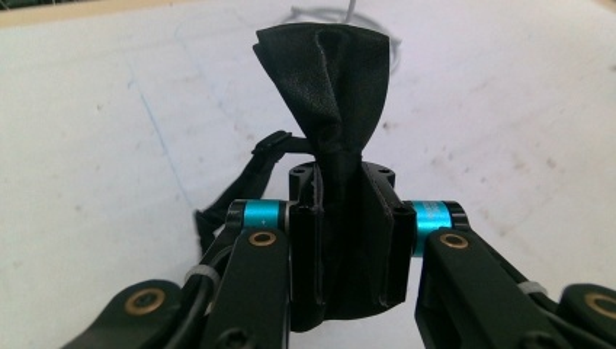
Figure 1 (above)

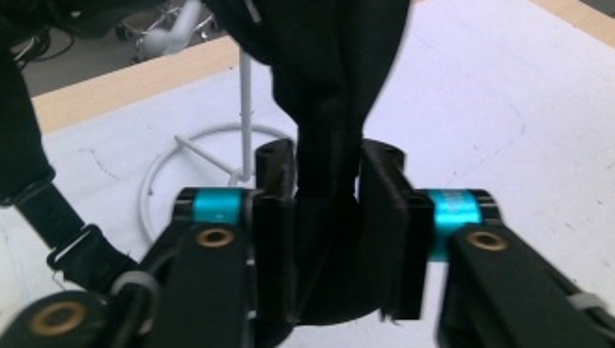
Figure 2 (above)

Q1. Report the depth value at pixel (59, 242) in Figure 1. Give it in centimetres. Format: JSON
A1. {"value_cm": 18}

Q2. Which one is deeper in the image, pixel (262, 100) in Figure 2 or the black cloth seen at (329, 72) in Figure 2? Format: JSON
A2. {"value": "pixel (262, 100) in Figure 2"}

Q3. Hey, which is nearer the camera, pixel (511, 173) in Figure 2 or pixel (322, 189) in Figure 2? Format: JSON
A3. {"value": "pixel (322, 189) in Figure 2"}

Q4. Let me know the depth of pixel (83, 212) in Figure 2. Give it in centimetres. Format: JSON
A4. {"value_cm": 27}

